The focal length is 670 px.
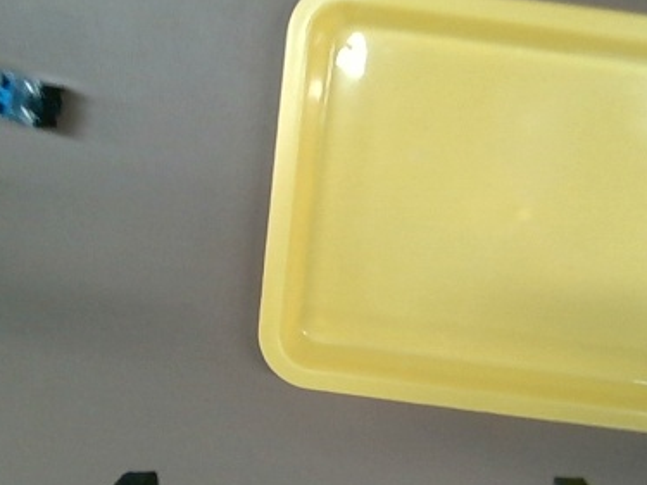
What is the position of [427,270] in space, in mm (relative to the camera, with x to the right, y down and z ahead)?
(72, 19, 453)

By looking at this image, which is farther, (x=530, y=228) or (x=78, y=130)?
(x=78, y=130)

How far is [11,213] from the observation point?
19.27 inches

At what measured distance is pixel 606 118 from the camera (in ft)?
1.384

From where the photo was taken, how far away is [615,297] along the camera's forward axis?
43.8 cm

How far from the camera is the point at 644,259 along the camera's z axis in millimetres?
431

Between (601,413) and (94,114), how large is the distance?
397 mm

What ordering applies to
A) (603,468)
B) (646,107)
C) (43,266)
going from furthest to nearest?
1. (43,266)
2. (603,468)
3. (646,107)

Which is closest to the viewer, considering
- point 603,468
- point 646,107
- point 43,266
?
point 646,107

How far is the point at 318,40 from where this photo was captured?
16.85 inches

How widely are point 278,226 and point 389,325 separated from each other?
0.338 ft

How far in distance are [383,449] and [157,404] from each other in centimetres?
16.5

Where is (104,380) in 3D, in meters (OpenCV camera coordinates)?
(-0.155, 0.099, 0.497)

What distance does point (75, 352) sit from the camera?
0.497 m

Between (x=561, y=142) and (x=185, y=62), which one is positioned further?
(x=185, y=62)

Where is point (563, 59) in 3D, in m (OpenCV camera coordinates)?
(0.157, -0.120, 0.421)

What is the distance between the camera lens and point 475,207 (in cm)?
44.2

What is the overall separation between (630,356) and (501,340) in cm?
9.1

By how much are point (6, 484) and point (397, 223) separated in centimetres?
34.8

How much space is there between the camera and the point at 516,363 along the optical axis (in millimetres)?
455

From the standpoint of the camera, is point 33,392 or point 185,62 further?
point 33,392

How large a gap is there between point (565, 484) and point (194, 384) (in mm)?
383

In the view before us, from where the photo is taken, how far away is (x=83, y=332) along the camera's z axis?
49.4cm
